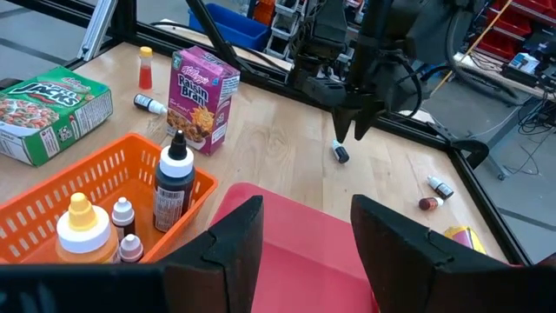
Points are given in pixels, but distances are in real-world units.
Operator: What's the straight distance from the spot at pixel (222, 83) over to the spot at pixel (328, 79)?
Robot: 141 mm.
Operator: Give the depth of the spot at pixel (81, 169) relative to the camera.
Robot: 256 mm.
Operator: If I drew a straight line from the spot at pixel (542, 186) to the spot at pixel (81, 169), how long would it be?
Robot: 3673 mm.
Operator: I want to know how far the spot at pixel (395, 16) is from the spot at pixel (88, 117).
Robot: 373 mm.
